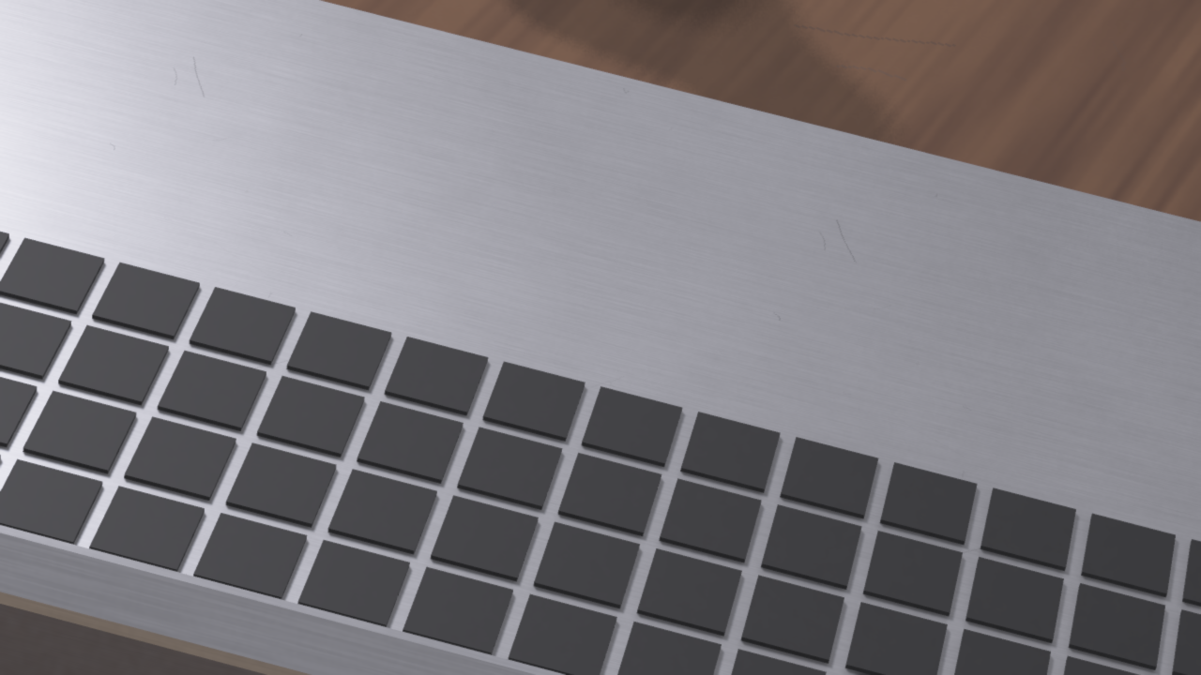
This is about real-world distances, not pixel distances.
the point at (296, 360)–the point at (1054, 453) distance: 145 mm
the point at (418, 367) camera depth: 660 mm
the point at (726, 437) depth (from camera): 657 mm
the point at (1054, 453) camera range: 668 mm
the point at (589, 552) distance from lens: 630 mm
